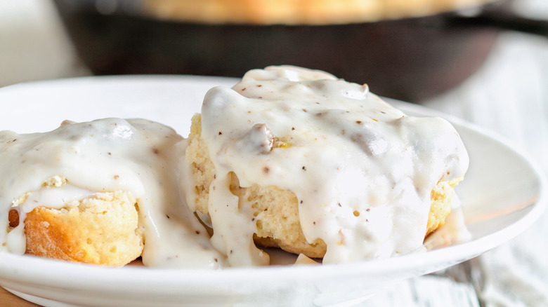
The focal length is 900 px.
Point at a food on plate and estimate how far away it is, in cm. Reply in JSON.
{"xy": [316, 169], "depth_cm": 22.1}
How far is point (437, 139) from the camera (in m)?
0.236
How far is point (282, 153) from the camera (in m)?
0.222
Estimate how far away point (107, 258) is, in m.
0.224
